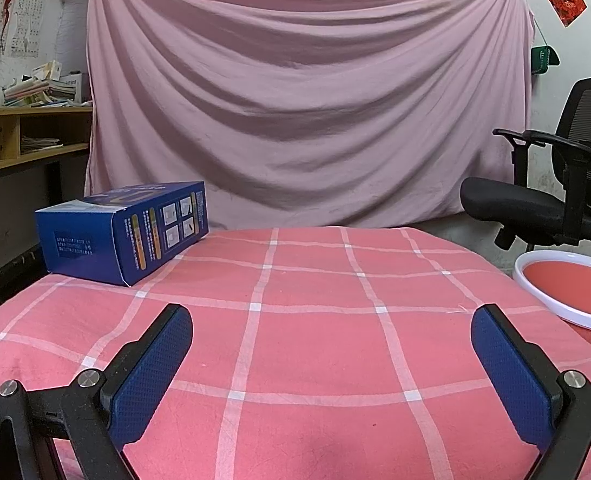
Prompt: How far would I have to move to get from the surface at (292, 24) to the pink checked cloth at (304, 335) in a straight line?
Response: 1.137 metres.

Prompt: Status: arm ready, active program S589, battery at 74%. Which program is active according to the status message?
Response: S589

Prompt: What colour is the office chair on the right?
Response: The office chair is black.

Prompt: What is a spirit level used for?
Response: A spirit level is used to check whether a surface is perfectly horizontal or vertical.

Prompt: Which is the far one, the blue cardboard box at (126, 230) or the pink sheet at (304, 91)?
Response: The pink sheet.

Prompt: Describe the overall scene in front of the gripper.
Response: The gripper faces a table covered with a checked cloth, with a box on the left and part of a round, rimmed object on the right. Behind the table hangs a large draped sheet, with an office chair to one side and shelves holding papers to the other.

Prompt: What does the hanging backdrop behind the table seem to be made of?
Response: Draped fabric

